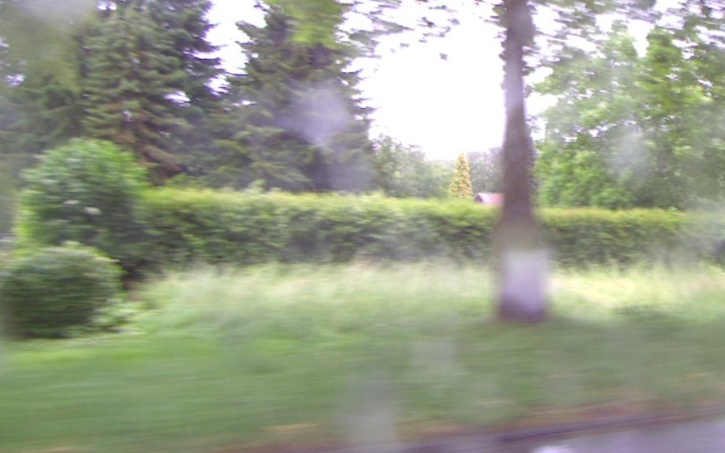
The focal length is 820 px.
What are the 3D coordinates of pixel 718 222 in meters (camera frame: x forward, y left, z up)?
(28.70, -13.16, 0.16)

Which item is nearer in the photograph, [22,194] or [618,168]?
[22,194]

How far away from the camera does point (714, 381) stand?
658cm

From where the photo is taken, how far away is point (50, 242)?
65.3 feet

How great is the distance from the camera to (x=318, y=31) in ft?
53.8

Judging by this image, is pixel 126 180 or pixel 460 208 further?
pixel 460 208

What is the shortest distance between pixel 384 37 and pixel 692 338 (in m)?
7.16

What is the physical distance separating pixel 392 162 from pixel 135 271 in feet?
102

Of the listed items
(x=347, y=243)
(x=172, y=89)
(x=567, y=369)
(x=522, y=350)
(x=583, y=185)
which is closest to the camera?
(x=567, y=369)

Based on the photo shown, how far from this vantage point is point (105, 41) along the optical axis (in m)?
39.9

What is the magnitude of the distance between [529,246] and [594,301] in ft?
32.4

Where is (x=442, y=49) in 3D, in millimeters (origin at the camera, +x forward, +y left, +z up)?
(13451, -1338, 2803)

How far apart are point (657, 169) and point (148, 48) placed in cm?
2366

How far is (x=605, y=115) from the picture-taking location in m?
30.8

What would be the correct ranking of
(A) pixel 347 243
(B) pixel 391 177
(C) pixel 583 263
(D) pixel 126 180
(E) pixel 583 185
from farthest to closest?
1. (B) pixel 391 177
2. (E) pixel 583 185
3. (C) pixel 583 263
4. (A) pixel 347 243
5. (D) pixel 126 180

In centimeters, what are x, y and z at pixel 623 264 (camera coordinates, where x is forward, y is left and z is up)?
(2300, -758, -107)

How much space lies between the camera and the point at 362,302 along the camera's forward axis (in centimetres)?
1784

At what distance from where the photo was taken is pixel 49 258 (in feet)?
54.2

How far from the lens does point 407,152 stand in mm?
50502

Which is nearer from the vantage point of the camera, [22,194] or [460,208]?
[22,194]

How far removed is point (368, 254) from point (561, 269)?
564 cm

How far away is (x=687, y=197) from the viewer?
33.9 meters

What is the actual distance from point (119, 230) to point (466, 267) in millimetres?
9175
